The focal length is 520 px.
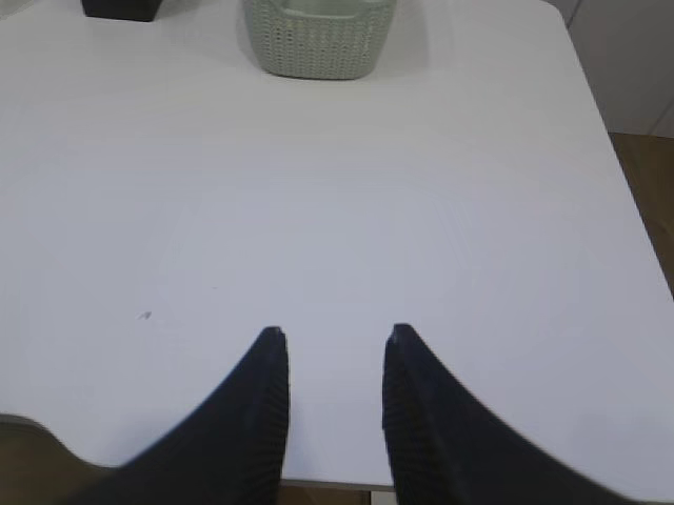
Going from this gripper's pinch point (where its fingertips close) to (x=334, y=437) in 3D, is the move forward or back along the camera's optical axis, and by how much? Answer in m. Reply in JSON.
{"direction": "forward", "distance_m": 0.196}

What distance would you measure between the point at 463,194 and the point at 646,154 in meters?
1.391

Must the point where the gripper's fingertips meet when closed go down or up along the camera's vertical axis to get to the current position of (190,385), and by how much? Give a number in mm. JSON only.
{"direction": "down", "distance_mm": 72}

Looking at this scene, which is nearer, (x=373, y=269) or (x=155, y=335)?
(x=155, y=335)

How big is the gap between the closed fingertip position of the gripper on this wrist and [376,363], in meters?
0.237

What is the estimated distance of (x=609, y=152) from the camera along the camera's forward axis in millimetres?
494

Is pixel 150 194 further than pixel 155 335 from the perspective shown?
Yes

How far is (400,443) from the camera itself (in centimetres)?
10.1

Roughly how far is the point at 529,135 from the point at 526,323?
20.8 centimetres

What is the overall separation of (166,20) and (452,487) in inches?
23.89

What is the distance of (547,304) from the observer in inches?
15.17

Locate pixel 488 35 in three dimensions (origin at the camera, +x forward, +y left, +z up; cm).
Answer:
(60.1, -17.2, 22.8)

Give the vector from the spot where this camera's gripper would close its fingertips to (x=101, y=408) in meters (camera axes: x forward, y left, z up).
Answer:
(0.196, 0.143, -0.082)

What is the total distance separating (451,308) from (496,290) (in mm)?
40

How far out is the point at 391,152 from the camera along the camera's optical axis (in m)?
0.471

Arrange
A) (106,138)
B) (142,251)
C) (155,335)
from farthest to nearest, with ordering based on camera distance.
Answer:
(106,138) > (142,251) > (155,335)

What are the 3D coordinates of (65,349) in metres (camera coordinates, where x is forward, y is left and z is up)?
(0.337, 0.177, -0.076)

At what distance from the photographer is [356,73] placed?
1.706ft

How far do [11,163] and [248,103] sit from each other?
0.675 feet

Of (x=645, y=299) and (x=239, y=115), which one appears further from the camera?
(x=239, y=115)

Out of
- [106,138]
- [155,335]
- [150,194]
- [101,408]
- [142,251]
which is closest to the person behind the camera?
[101,408]

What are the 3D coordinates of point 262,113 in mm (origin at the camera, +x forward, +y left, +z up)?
(491, 73, 113)

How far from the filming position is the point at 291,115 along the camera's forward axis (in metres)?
0.492

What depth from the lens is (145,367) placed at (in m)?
0.334

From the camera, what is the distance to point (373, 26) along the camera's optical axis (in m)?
0.471

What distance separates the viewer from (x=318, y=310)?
1.207 feet
